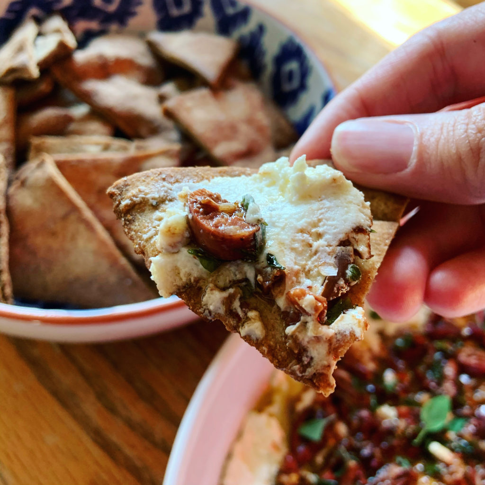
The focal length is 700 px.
Work out how far the pita chip located at (263, 281) is from the olive slice located at (221, 226). Use cm. Leave out the unit.
Answer: 1.4
Given the herb garnish located at (433, 416) and the olive slice located at (221, 226), return the one farther from the camera.
Answer: herb garnish
Which is the far one, the spot at (387, 327) or the pita chip located at (263, 281)?
Answer: spot at (387, 327)
nearer the camera? the spot at (195, 104) or the toasted pita triangle located at (273, 344)
Answer: toasted pita triangle located at (273, 344)
What is the direct line distance between the toasted pita triangle located at (273, 344) and the herb garnish located at (433, 416)? Use cm. Leave out the unit.
Answer: 10.6
What is the distance between the camera and the spot at (197, 175)? Use cm. Leave out the unit.
Answer: 16.3
If I'm looking through this camera, how far away is the spot at (103, 274)? Use cm. Leave out the unit.
Answer: 20.6
